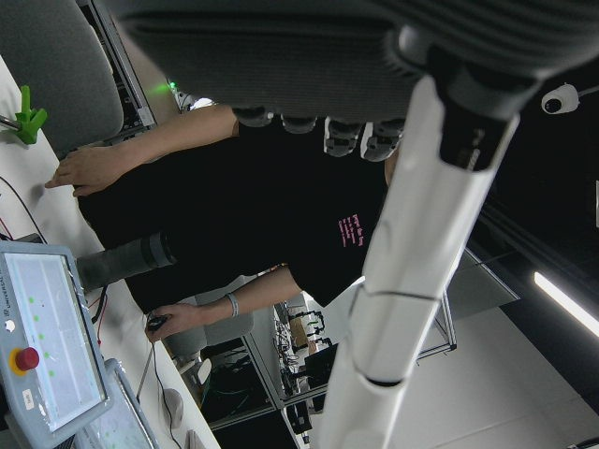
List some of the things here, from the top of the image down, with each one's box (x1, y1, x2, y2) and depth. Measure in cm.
- gray office chair: [0, 0, 124, 159], 117.2 cm
- green plastic clamp: [14, 85, 48, 144], 93.1 cm
- black monitor: [0, 241, 111, 449], 63.9 cm
- white computer mouse: [163, 388, 183, 428], 119.5 cm

